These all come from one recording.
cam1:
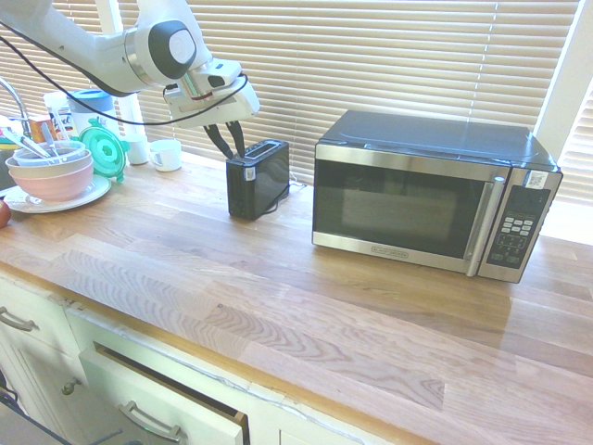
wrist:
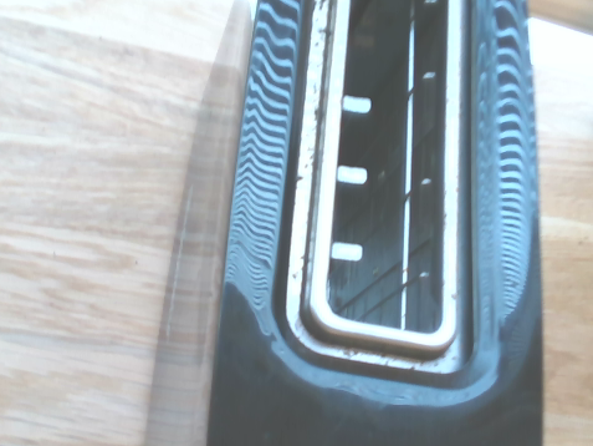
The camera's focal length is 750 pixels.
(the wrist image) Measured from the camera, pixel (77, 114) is 33.6cm away.
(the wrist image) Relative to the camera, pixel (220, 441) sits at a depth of 16.1cm.
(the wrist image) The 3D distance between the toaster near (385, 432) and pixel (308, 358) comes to 2.3cm.
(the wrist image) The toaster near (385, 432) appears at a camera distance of 17.0cm.
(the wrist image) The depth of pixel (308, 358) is 17.2cm.
